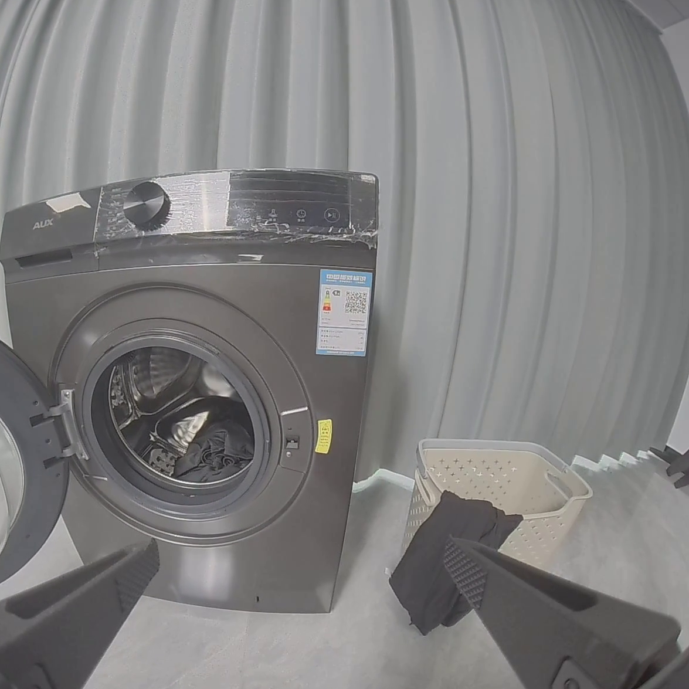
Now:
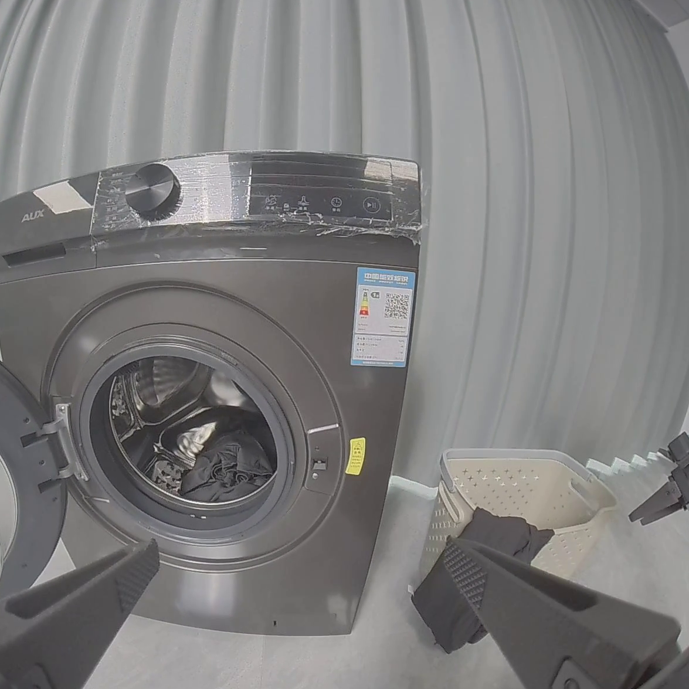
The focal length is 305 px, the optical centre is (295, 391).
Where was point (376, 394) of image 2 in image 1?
[342, 381]
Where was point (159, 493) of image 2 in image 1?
[152, 473]
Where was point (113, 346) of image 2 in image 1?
[112, 339]
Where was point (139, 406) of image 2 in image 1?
[137, 397]
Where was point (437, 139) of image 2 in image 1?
[421, 145]
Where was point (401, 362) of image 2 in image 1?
[362, 352]
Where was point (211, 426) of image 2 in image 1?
[204, 415]
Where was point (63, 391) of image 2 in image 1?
[68, 378]
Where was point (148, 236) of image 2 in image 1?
[143, 244]
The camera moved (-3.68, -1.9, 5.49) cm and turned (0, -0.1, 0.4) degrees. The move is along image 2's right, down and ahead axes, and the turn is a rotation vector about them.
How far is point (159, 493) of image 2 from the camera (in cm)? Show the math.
In image 1: (152, 473)
Lens distortion: too large to triangulate
Depth ≈ 52.1 cm
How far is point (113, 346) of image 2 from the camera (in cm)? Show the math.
In image 1: (112, 339)
Lens distortion: too large to triangulate
Depth ≈ 36.6 cm
